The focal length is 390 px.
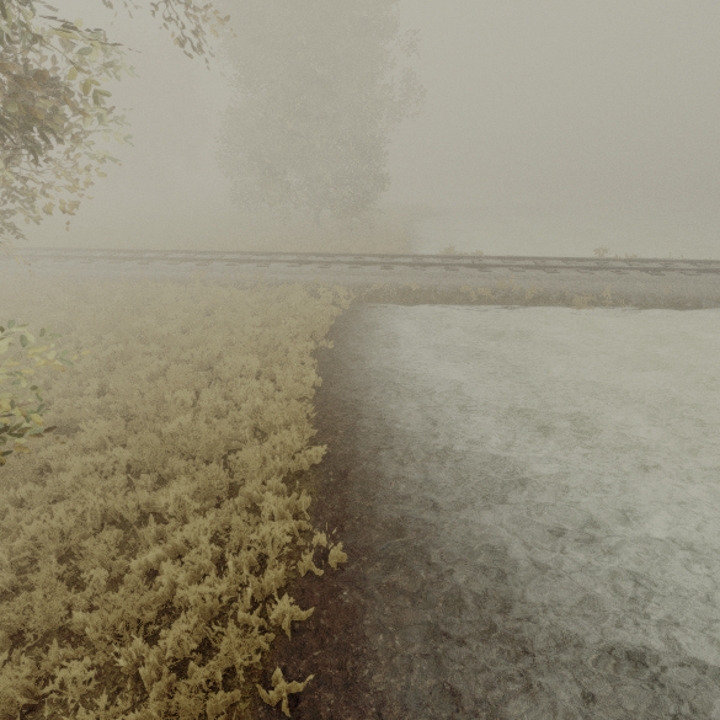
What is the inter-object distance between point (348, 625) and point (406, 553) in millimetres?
1315

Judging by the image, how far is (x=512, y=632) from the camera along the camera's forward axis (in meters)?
4.82

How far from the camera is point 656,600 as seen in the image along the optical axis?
5230 millimetres

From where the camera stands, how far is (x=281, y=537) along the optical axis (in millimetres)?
5450

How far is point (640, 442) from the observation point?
829cm

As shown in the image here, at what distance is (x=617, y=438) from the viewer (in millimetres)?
8369

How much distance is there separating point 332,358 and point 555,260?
511 inches

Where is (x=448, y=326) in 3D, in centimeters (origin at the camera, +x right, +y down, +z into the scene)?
(309, -115, 1369)

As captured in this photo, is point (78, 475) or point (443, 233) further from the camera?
point (443, 233)

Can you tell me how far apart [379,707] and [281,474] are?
371 cm

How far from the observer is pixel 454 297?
51.0ft

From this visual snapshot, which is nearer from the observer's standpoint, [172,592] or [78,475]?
[172,592]

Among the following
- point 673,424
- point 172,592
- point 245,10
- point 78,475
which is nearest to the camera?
point 172,592

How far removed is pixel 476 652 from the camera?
4607mm

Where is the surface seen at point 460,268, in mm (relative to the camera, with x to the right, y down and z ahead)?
(4435, -3988, 17305)

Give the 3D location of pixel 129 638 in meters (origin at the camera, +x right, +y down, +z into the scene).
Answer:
(-2.65, 3.21, 4.51)

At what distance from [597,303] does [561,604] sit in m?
13.1

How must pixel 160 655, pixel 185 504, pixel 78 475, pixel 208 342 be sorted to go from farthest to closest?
pixel 208 342 > pixel 78 475 > pixel 185 504 > pixel 160 655

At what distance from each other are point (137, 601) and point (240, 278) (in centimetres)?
1373

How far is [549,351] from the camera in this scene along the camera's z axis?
1224 centimetres

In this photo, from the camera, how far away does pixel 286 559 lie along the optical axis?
5.63 metres

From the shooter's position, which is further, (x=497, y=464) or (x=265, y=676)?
(x=497, y=464)

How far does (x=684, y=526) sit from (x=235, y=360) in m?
9.53
